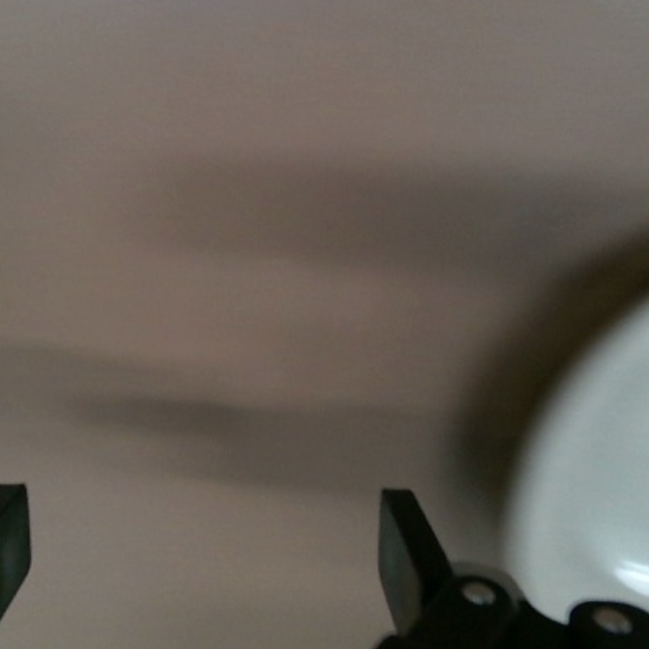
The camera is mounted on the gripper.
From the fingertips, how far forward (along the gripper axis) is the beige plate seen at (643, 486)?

about 0.057 meters

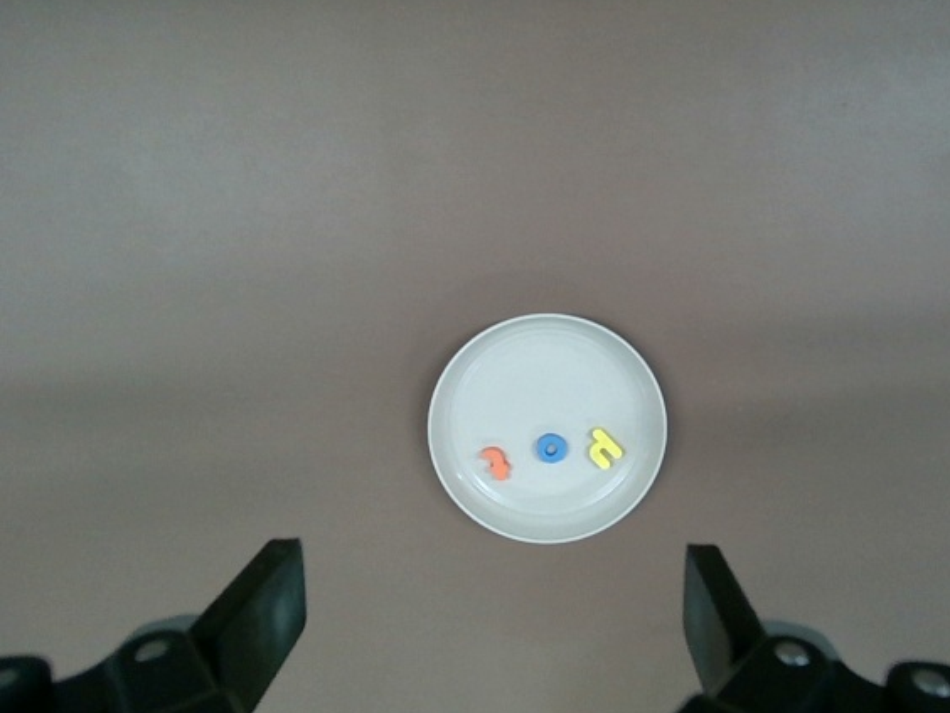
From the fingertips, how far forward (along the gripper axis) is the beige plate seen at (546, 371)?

about 0.389 meters

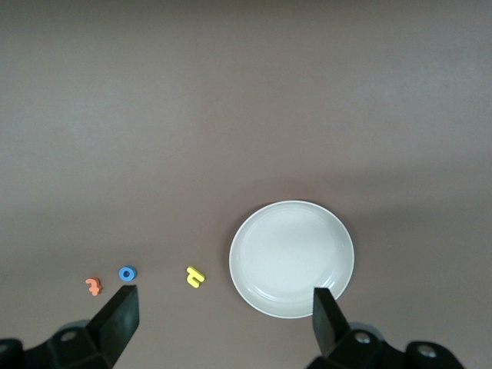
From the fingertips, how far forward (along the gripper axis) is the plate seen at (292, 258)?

about 0.316 meters

